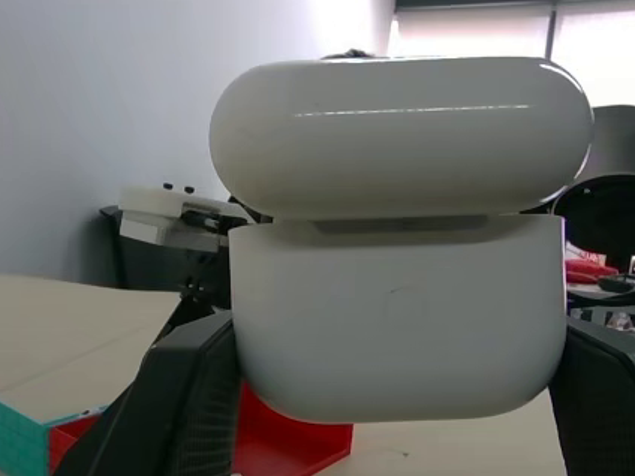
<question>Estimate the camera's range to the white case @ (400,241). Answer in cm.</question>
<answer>8.6</answer>
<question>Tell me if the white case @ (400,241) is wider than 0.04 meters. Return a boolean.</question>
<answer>false</answer>
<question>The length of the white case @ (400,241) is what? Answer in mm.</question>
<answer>50</answer>
